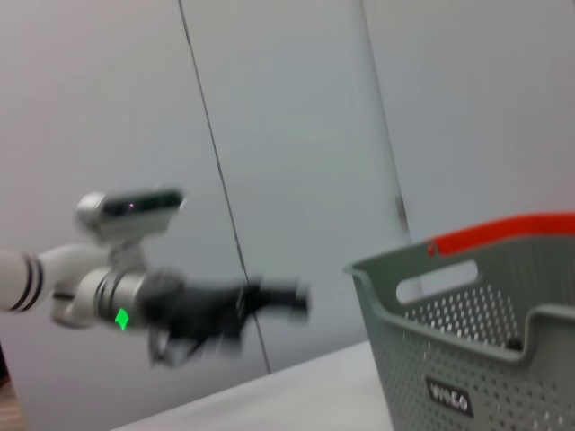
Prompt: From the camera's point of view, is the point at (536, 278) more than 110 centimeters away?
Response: no

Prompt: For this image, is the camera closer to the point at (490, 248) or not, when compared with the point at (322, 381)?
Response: yes

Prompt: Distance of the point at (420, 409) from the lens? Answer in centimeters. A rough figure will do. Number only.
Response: 49

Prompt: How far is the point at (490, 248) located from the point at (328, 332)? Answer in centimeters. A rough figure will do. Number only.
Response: 41

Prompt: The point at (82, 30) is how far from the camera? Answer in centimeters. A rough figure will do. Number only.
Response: 90

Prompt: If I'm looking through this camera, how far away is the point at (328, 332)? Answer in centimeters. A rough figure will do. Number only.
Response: 99

